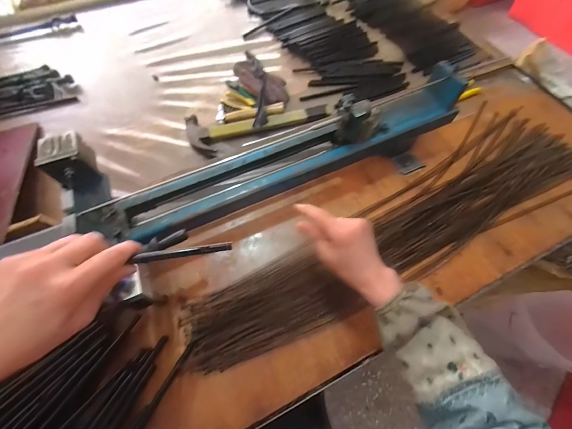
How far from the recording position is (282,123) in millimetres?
582

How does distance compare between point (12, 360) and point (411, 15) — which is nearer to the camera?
point (12, 360)

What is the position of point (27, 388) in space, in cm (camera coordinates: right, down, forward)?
(-34.1, 23.0, 34.5)

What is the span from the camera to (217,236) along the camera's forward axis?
497mm

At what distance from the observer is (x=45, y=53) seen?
0.79 metres

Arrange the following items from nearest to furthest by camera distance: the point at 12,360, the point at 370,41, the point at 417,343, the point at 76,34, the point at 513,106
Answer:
the point at 12,360
the point at 417,343
the point at 513,106
the point at 370,41
the point at 76,34

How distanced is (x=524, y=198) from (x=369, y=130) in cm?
33.3

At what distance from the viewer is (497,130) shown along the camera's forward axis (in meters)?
0.60

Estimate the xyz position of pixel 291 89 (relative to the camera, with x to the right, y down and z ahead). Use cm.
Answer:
(1.5, -31.9, 66.3)

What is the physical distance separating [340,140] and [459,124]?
34.6 centimetres

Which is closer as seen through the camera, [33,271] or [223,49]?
[33,271]

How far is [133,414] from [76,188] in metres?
0.33

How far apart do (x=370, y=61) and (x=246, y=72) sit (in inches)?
13.72

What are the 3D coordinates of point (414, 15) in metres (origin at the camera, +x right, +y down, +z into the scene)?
(0.386, -0.596, 0.772)

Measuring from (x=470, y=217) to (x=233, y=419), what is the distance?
52.0 centimetres

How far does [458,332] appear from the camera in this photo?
0.956ft

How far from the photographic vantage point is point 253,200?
0.47 meters

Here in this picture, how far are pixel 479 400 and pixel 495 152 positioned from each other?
1.696ft

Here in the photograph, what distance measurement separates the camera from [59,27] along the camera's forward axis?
795mm

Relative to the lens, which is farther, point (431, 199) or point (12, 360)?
point (431, 199)

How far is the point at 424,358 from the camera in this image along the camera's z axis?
0.28 metres

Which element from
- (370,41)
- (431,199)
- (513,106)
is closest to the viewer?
(431,199)

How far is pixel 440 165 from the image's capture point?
55.8 centimetres
